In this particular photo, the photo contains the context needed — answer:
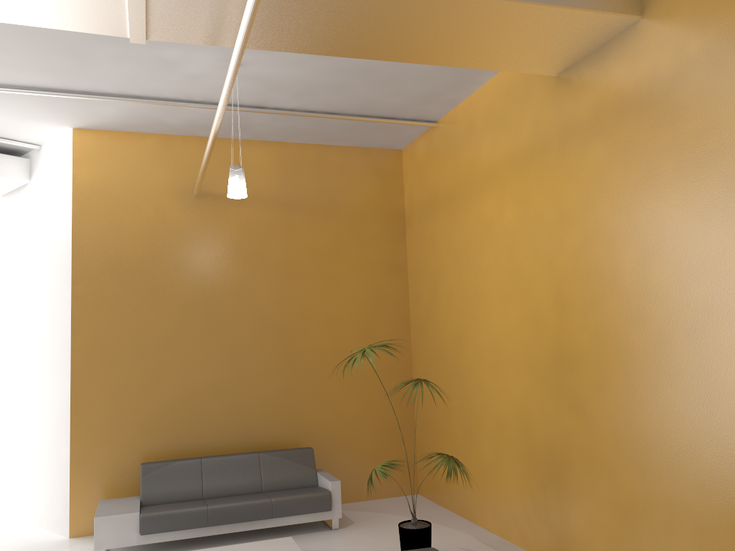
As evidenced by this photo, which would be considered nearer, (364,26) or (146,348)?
(364,26)

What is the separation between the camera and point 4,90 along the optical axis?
6.03m

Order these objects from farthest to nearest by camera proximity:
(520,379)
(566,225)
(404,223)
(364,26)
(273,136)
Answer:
(404,223) → (273,136) → (520,379) → (566,225) → (364,26)

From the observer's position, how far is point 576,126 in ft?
16.7

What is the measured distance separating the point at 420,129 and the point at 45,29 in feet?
13.8

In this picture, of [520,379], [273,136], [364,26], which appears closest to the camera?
[364,26]

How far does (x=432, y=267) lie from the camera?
7.66 metres

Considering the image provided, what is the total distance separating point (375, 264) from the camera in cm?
825

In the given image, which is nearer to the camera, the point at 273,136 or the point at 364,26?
the point at 364,26

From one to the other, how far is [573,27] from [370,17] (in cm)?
147

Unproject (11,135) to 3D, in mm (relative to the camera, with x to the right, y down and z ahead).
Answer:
(-4149, -1625, 7411)

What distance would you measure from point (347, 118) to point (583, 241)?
3.24m

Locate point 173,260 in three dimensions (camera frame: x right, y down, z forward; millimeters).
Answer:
(-2266, -180, 7430)

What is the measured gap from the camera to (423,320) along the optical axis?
25.9 ft

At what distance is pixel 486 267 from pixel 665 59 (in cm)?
272

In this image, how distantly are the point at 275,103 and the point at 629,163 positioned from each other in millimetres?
3758

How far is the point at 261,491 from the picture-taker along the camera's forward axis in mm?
6951

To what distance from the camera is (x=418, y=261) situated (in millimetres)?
8042

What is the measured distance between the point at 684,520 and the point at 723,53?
2.91 metres

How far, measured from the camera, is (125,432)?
7.05 metres

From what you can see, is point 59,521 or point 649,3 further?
point 59,521

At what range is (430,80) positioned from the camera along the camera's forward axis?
6326 mm

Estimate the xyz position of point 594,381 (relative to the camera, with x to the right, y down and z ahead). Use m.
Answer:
(1.74, 0.81, 4.89)
